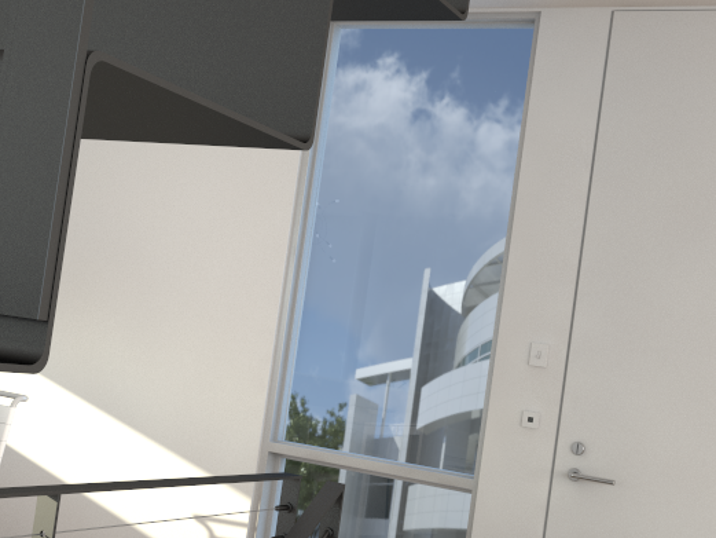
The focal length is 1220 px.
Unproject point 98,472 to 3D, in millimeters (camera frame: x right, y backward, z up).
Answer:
(-964, -4464, -755)

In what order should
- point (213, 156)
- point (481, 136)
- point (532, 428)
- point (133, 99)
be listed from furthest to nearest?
point (213, 156), point (481, 136), point (532, 428), point (133, 99)

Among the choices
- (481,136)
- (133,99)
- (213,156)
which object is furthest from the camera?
(213,156)

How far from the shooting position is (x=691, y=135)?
369 centimetres

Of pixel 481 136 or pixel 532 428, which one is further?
pixel 481 136

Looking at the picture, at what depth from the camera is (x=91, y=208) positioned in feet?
15.2

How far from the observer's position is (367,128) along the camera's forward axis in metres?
4.23

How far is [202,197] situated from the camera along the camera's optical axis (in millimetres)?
4409

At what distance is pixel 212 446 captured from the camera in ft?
14.0

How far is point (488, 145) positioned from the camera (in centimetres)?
404

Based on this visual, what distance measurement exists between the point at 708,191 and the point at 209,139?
9.91ft

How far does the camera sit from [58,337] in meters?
4.62

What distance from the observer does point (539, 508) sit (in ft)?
12.3

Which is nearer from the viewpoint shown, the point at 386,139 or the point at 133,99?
the point at 133,99

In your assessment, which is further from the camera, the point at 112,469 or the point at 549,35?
the point at 112,469

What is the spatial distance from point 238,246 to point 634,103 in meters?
1.44

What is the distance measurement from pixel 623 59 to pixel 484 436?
4.08 ft

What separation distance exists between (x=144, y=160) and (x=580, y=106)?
1647 mm

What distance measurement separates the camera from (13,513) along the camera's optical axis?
4609 millimetres

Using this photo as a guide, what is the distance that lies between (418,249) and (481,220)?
24 cm

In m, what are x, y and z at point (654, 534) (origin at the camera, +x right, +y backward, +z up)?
(0.87, -3.59, -0.78)

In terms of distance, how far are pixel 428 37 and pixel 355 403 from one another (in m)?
1.27

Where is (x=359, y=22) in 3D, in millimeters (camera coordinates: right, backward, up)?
(3, -4278, 857)
